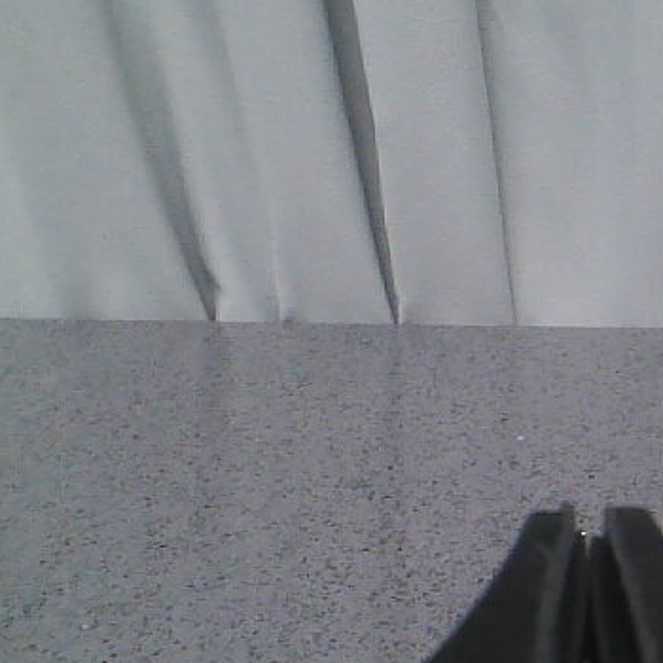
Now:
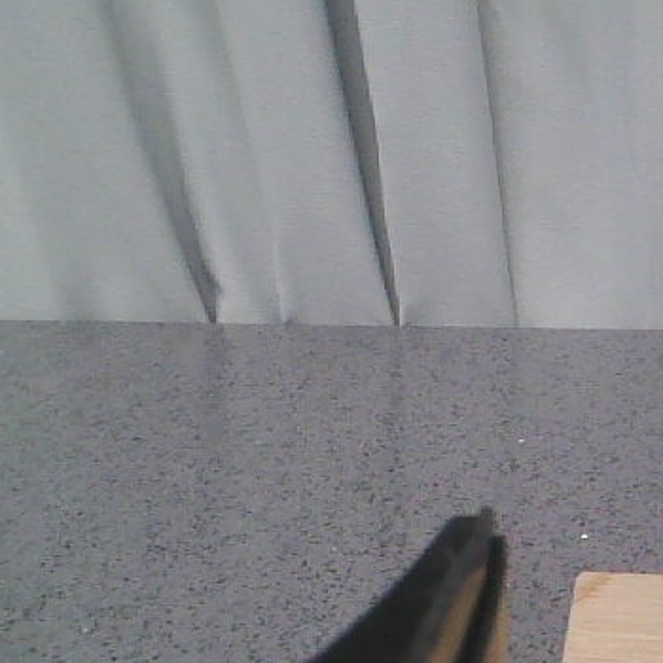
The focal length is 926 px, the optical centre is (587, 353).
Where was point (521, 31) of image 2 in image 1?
[521, 30]
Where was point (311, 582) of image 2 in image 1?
[310, 579]
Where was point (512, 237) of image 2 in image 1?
[511, 236]
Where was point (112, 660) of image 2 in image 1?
[112, 656]
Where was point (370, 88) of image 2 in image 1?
[369, 87]
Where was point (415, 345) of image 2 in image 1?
[415, 343]
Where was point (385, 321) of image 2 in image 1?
[384, 319]
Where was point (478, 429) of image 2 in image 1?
[477, 427]
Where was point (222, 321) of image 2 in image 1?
[221, 319]
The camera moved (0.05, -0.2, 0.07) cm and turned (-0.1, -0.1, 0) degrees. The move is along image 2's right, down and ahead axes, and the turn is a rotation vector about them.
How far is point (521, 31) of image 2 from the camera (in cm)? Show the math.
Match in image 1: (521, 30)
Lens distortion: small
Without the rotation = (521, 30) rotated by (0.1, 0.1, 0) degrees = (523, 28)
Disparity in y = 28 − 31 = -3 px, too small to triangulate
Estimated depth ≈ 62.3 cm
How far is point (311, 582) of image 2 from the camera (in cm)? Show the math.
Match in image 1: (310, 579)
Lens distortion: small
Without the rotation = (310, 579) rotated by (0.1, 0.1, 0) degrees = (312, 577)
Disparity in y = 577 − 582 = -5 px, too small to triangulate
Estimated depth ≈ 40.9 cm
